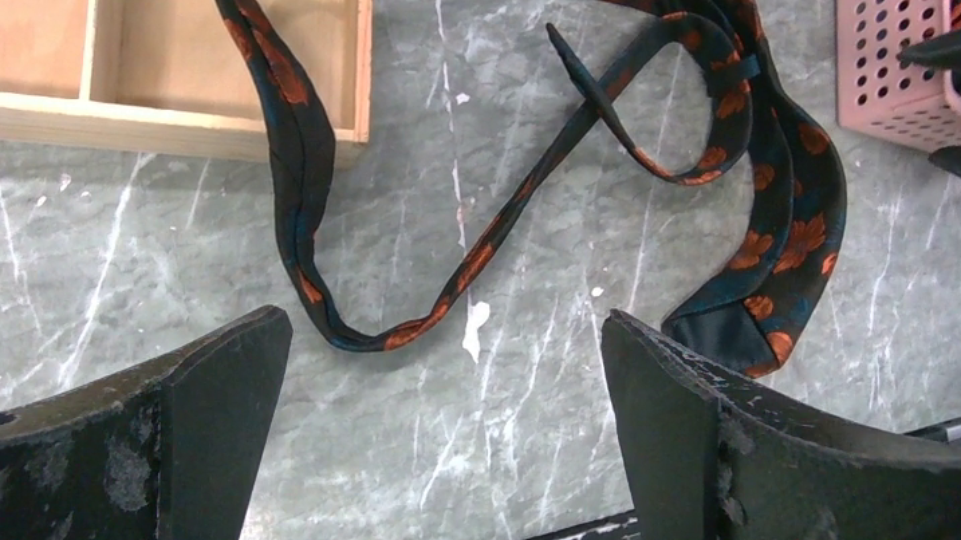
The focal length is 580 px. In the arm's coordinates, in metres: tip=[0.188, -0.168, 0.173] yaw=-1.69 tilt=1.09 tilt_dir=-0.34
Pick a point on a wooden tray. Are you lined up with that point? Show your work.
Wooden tray: at (66, 47)
Spot straight below the gripper: (334, 331)
Offset right in the image ≈ -0.129 m
Offset up in the image ≈ 0.129 m
Image right, in the arm's axes = (cos(yaw), sin(yaw)) = (cos(-1.69), sin(-1.69)) = (-0.119, -0.993)
Image up, in the arm's axes = (-sin(yaw), cos(yaw)) = (0.993, -0.119)
Move = offset right * image right + offset up * image up = -0.129 * (-0.119, -0.993) + 0.129 * (0.993, -0.119) = (0.143, 0.113) m
Goal = tip + move = (0.188, -0.168) + (0.143, 0.113) = (0.331, -0.055) m
Distance to move = sqrt(0.143^2 + 0.113^2) = 0.182 m
Lined up (within 0.02 m)? 0.182 >= 0.02, so no
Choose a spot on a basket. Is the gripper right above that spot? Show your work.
Basket: at (902, 107)
Spot straight below the gripper: (334, 331)
Offset right in the image ≈ 0.373 m
Offset up in the image ≈ 0.162 m
Image right, in the arm's axes = (cos(yaw), sin(yaw)) = (cos(-1.69), sin(-1.69)) = (-0.119, -0.993)
Image up, in the arm's axes = (-sin(yaw), cos(yaw)) = (0.993, -0.119)
Move = offset right * image right + offset up * image up = 0.373 * (-0.119, -0.993) + 0.162 * (0.993, -0.119) = (0.116, -0.390) m
Goal = tip + move = (0.188, -0.168) + (0.116, -0.390) = (0.304, -0.558) m
Distance to move = sqrt(0.116^2 + (-0.390)^2) = 0.407 m
Lined up (within 0.02 m)? 0.407 >= 0.02, so no
